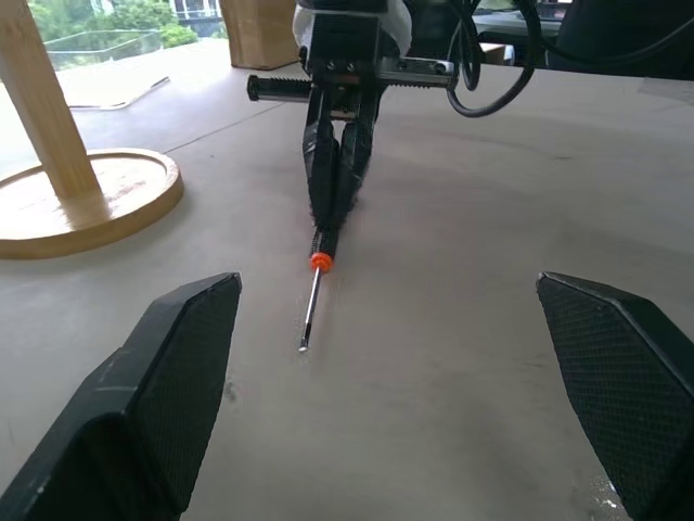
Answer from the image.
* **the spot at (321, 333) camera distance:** 7 inches
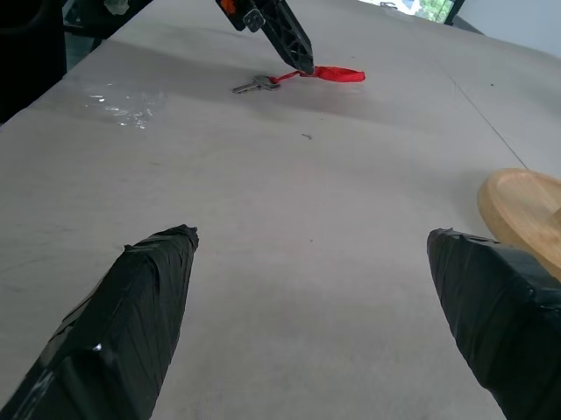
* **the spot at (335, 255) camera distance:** 7 inches
